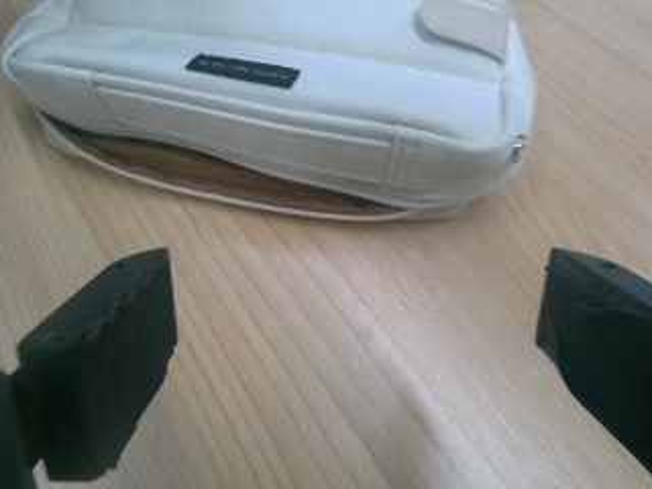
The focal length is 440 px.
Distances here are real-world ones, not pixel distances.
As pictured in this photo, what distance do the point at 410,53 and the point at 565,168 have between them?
0.304 ft

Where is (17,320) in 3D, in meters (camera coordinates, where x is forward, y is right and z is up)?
(0.168, -0.120, -0.030)

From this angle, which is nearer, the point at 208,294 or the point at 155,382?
the point at 155,382

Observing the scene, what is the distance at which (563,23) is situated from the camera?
25.6 cm

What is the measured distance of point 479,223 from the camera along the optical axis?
0.192 m

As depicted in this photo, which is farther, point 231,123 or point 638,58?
point 638,58

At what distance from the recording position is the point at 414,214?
0.187 meters

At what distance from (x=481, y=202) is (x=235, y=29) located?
0.127m

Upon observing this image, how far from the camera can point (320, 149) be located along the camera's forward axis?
0.161 meters

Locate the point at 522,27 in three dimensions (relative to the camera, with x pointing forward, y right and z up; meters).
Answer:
(0.253, 0.112, 0.124)

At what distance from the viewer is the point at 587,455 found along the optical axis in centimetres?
14.9

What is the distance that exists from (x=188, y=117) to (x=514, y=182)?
143mm

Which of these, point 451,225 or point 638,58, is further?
point 638,58

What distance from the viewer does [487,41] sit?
180 millimetres

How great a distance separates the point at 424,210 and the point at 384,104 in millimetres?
49

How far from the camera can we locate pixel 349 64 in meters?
0.169

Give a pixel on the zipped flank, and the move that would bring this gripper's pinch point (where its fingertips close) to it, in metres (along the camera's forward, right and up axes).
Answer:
(274, 129), offset (0.046, -0.025, 0.048)

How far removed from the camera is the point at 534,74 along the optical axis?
236 millimetres
